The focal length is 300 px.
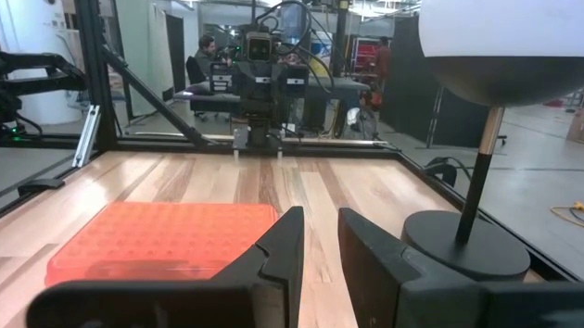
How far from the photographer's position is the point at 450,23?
30.6 cm

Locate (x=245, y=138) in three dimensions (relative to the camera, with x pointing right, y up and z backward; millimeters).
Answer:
(-120, 65, -772)

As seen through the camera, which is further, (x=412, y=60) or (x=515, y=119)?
(x=515, y=119)

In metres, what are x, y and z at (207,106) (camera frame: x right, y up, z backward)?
(-0.337, 0.230, -1.197)

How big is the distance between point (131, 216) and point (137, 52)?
14.286ft

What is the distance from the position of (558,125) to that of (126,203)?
20.880ft

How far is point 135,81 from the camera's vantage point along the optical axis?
683 millimetres

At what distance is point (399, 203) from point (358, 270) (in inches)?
19.78

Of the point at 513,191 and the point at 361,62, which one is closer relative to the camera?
the point at 513,191

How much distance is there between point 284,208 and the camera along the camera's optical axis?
0.508 metres

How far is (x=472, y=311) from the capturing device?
0.127 feet

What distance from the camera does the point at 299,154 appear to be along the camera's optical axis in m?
0.773

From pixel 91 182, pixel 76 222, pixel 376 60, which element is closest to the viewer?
pixel 76 222

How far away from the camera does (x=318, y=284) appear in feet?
1.121

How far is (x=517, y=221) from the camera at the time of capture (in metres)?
2.461

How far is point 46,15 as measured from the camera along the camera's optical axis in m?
3.258

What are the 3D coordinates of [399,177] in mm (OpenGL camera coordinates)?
(241, -30, -676)

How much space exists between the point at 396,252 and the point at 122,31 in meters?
4.597

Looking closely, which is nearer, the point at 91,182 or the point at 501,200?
the point at 91,182

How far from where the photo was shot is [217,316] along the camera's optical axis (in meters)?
0.036

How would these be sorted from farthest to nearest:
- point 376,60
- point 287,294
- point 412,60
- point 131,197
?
point 376,60, point 412,60, point 131,197, point 287,294

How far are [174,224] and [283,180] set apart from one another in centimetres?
31.3

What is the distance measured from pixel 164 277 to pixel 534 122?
6.701 m
